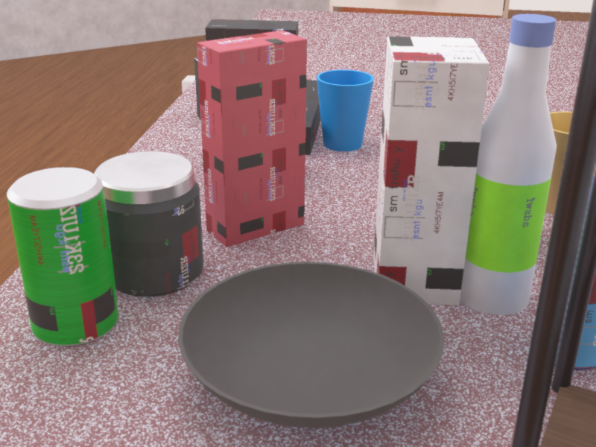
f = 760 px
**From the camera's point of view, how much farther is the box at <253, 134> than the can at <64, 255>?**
I'd say 146 mm.

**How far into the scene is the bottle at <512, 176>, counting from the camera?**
It's about 559 mm away.

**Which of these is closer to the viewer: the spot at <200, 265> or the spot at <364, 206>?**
The spot at <200, 265> is closer to the camera.

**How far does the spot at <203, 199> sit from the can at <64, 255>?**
The distance is about 284 mm.

